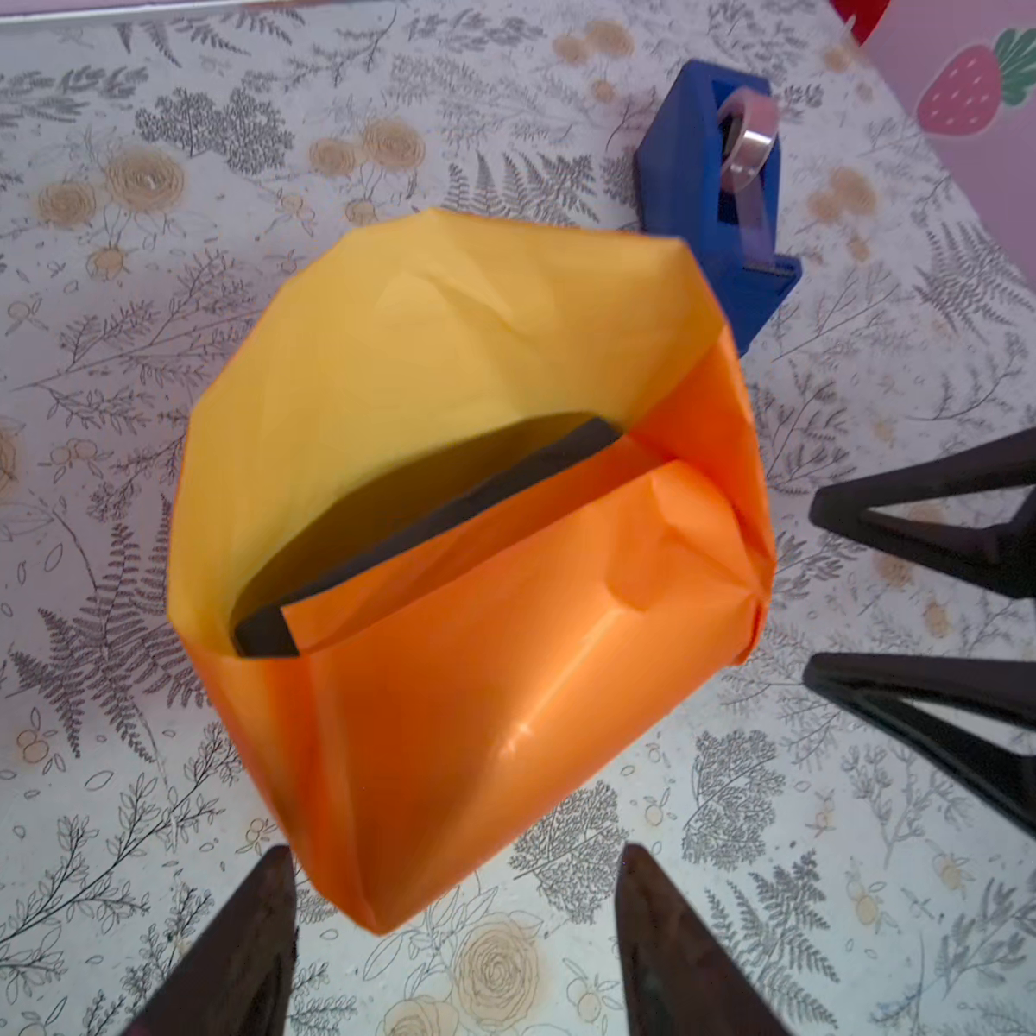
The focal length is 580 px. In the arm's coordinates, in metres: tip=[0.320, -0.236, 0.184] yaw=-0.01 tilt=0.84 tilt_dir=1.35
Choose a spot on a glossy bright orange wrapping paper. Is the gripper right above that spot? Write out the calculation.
Glossy bright orange wrapping paper: pixel (457, 332)
Where the gripper would land: (439, 847)
Gap right in the picture ~ 0.003 m
Gap up in the picture ~ 0.109 m
Picture right, in the arm's axes = (cos(yaw), sin(yaw)) = (cos(-0.01), sin(-0.01)) = (1.000, -0.010)
Picture up, in the arm's axes = (-sin(yaw), cos(yaw)) = (0.010, 1.000)
Move = gap right * picture right + gap up * picture up = 0.003 * (1.000, -0.010) + 0.109 * (0.010, 1.000) = (0.004, 0.109) m
Goal = tip + move = (0.320, -0.236) + (0.004, 0.109) = (0.324, -0.127) m
Distance to move = sqrt(0.004**2 + 0.109**2) = 0.109 m
Lined up (within 0.02 m)? 0.109 >= 0.02, so no
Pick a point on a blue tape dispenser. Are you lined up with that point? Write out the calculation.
Blue tape dispenser: pixel (710, 160)
Where the gripper would land: (439, 847)
Gap right in the picture ~ 0.165 m
Gap up in the picture ~ 0.310 m
Picture right, in the arm's axes = (cos(yaw), sin(yaw)) = (cos(-0.01), sin(-0.01)) = (1.000, -0.010)
Picture up, in the arm's axes = (-sin(yaw), cos(yaw)) = (0.010, 1.000)
Move = gap right * picture right + gap up * picture up = 0.165 * (1.000, -0.010) + 0.310 * (0.010, 1.000) = (0.168, 0.308) m
Goal = tip + move = (0.320, -0.236) + (0.168, 0.308) = (0.488, 0.072) m
Distance to move = sqrt(0.168**2 + 0.308**2) = 0.351 m
Lined up (within 0.02 m)? 0.351 >= 0.02, so no
